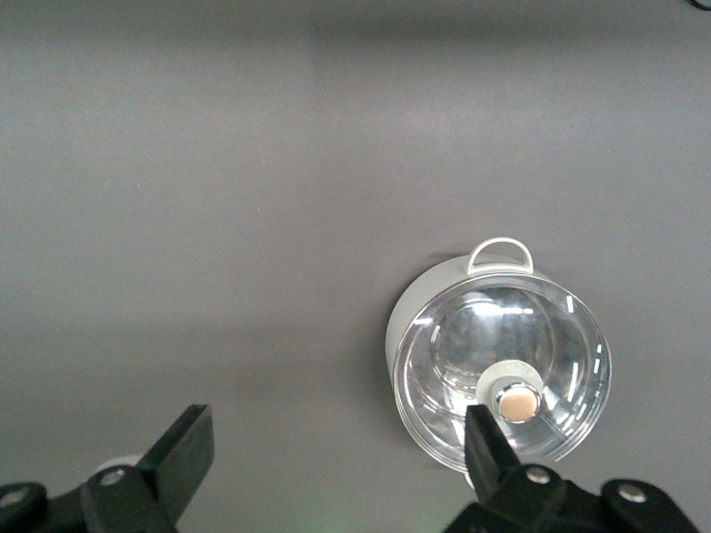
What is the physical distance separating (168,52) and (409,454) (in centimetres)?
64.6

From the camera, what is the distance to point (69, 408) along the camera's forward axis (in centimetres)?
63.0

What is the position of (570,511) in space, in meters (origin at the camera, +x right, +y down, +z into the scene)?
(0.049, 0.056, 0.098)

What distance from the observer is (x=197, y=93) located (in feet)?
1.81

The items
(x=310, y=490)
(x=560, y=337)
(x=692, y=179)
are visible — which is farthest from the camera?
(x=310, y=490)

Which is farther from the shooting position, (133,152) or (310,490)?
(310,490)

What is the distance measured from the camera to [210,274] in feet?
1.95

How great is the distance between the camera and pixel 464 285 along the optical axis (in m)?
0.47

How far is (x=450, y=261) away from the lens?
1.811ft

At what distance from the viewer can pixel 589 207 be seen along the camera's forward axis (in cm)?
57.3

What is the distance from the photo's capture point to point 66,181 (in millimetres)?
572

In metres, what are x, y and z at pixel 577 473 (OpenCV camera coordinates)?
(0.330, 0.310, 0.643)

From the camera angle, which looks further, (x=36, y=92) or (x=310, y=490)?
(x=310, y=490)

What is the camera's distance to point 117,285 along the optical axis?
1.958ft

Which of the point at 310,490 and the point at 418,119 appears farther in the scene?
the point at 310,490

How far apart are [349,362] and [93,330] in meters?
0.37

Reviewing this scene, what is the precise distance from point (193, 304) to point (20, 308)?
0.25 meters

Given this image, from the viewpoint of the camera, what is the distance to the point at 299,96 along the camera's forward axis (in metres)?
0.55

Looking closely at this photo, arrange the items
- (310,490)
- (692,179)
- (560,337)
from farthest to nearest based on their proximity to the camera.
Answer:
(310,490)
(692,179)
(560,337)

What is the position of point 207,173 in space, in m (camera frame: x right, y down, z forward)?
(-0.201, -0.125, 0.569)

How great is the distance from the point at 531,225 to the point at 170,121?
0.50 metres

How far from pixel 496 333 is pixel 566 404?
0.12 metres

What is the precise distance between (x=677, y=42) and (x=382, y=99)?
375 millimetres
